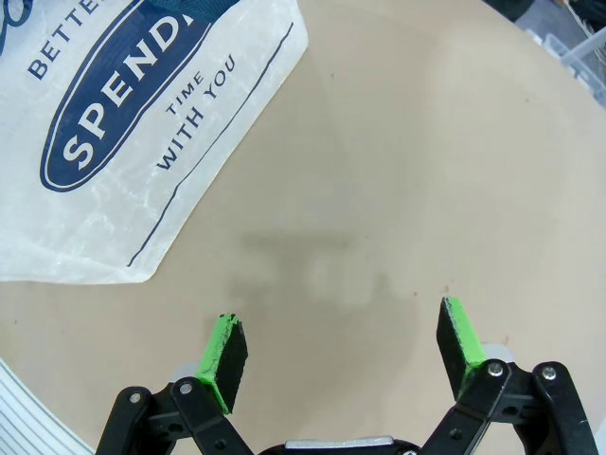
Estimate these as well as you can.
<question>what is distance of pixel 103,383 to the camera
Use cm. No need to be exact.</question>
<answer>It's 23 centimeters away.</answer>
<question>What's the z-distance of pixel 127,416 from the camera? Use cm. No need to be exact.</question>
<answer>I'd estimate 8 centimeters.</answer>
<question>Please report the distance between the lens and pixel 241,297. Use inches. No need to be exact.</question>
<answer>Close to 9 inches.</answer>
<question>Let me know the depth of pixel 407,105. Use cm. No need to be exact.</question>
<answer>Maybe 26 centimeters.</answer>
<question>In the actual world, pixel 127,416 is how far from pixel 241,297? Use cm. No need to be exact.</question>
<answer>Looks like 16 centimeters.</answer>
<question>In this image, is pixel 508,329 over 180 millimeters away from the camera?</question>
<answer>yes</answer>
